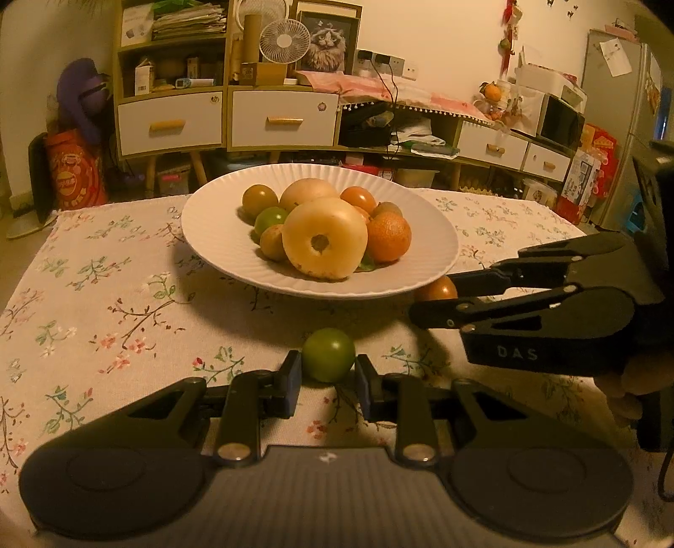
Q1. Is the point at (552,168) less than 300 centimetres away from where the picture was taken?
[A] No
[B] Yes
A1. [B]

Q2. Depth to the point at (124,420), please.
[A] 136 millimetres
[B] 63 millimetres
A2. [B]

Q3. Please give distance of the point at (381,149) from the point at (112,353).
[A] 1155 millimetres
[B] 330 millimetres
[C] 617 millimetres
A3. [A]

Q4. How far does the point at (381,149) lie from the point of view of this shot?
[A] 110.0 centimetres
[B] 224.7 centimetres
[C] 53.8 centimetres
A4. [A]

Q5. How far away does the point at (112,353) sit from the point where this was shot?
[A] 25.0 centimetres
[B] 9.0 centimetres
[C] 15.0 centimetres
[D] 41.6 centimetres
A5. [C]

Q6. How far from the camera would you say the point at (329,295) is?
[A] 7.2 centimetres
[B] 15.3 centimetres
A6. [B]

